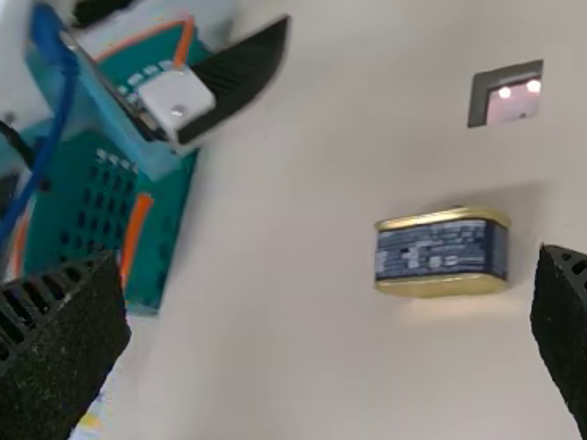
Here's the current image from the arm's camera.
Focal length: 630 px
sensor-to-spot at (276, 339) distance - 579mm
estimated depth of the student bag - Student bag not found
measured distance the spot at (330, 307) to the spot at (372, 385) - 86mm
